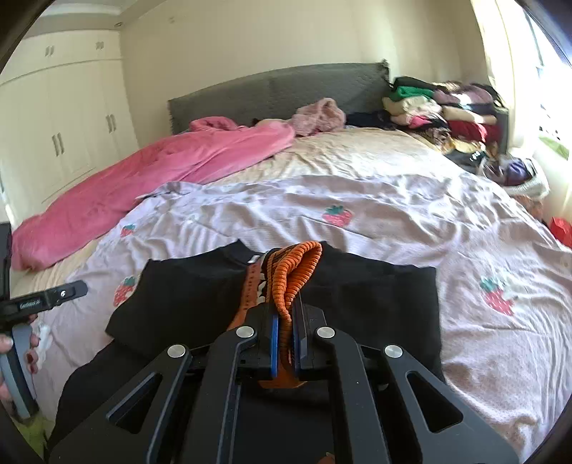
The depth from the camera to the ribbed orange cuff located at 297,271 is 5 inches.
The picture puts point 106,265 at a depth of 15 inches.
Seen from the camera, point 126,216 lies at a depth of 23 inches.
